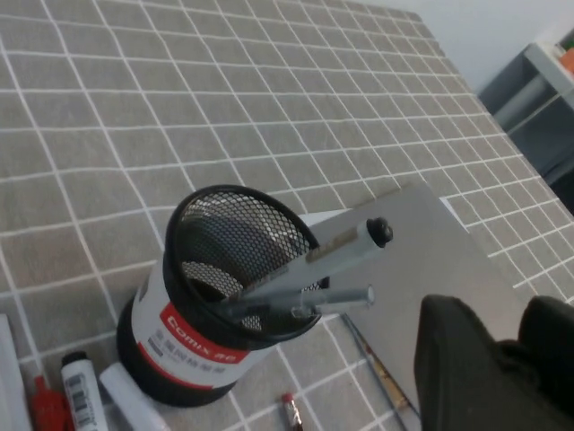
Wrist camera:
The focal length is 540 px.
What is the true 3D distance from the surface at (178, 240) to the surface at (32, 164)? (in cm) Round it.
Approximately 15 cm.

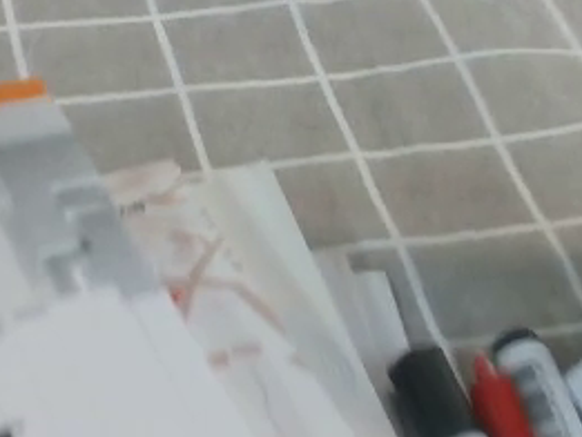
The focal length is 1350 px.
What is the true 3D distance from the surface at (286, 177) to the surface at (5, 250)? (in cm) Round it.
Approximately 13 cm.

